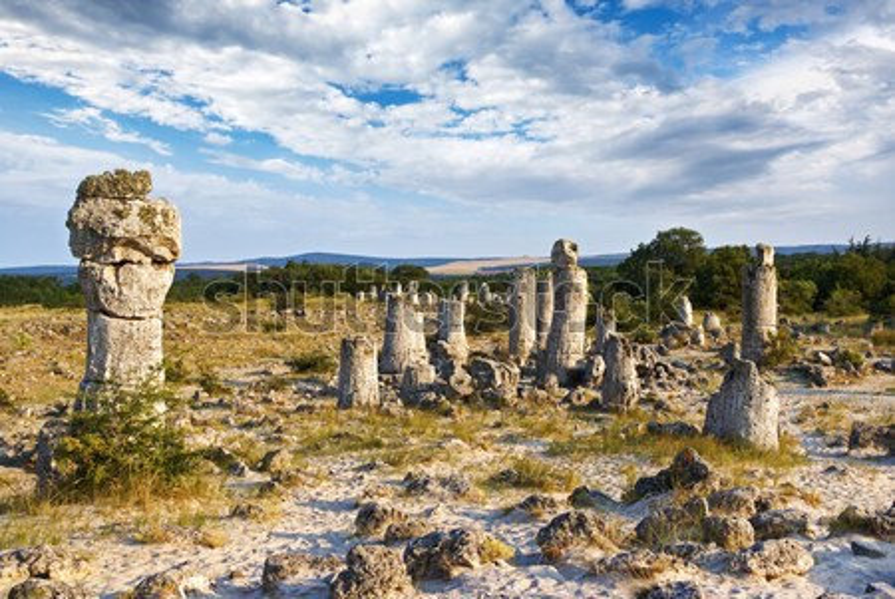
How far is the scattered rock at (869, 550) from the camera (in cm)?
615.8
